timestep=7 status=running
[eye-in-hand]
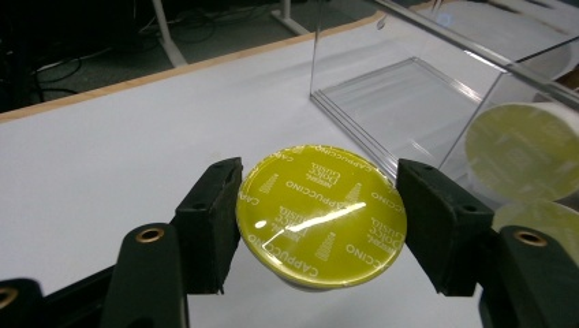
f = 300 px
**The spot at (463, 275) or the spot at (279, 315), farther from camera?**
The spot at (279, 315) lies farther out.

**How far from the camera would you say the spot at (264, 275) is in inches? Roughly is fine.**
It's roughly 9 inches from the lens.

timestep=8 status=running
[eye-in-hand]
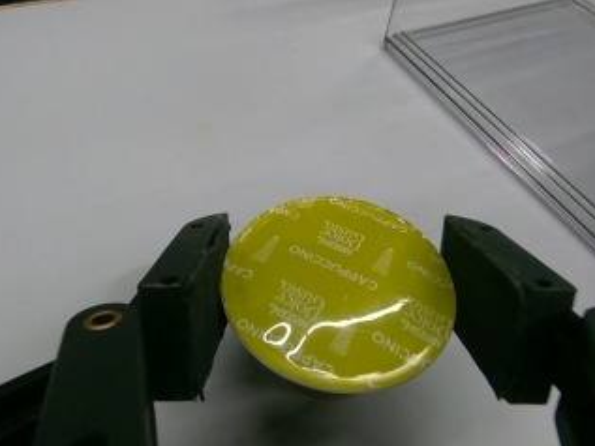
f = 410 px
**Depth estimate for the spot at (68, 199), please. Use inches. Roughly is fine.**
Somewhere near 8 inches.

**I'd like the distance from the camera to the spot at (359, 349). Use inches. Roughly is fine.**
3 inches.

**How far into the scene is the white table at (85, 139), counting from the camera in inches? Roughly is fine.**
Maybe 9 inches.

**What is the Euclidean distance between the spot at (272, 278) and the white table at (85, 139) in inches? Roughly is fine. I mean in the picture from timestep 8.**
Around 7 inches, point to point.

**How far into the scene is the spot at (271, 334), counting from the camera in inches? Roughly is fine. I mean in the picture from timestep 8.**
Roughly 3 inches.

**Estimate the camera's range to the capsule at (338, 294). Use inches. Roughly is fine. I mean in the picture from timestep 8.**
About 4 inches from the camera.

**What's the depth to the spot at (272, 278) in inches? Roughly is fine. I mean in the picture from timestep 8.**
Somewhere near 4 inches.

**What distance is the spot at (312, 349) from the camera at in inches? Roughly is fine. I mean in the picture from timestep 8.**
3 inches from the camera.

